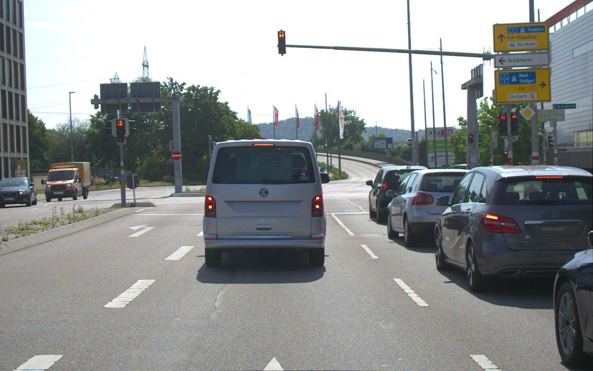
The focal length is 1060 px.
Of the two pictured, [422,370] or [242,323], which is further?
[242,323]

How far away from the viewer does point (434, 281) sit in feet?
47.3

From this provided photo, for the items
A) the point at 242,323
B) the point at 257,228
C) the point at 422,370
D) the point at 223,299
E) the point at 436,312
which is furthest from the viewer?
the point at 257,228

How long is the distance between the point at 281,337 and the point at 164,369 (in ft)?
5.86

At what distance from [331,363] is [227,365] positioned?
2.69ft

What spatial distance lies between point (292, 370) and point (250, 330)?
208 centimetres

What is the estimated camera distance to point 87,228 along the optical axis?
25469 mm

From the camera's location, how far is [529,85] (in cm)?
3766

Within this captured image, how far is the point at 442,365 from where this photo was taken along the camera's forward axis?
26.9ft

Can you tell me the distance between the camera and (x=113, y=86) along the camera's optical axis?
64.2m

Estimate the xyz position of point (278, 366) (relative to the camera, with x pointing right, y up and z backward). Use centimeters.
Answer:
(-12, -142, -820)

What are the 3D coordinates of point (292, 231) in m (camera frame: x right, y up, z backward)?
(-0.02, -0.73, -15.62)

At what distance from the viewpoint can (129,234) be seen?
2461 centimetres

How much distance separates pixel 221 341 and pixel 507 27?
30.3m

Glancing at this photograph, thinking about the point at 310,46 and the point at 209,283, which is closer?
the point at 209,283

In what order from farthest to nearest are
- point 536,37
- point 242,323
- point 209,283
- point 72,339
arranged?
point 536,37 → point 209,283 → point 242,323 → point 72,339

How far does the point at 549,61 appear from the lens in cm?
3758

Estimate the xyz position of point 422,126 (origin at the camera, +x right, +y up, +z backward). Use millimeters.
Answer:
(7849, 3351, -64865)

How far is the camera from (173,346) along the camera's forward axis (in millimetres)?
9104

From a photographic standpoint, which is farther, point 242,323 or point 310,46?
point 310,46

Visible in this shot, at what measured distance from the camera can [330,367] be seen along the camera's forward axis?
8.17 m

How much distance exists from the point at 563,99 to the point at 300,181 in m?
25.8

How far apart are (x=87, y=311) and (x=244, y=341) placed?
2.69 meters
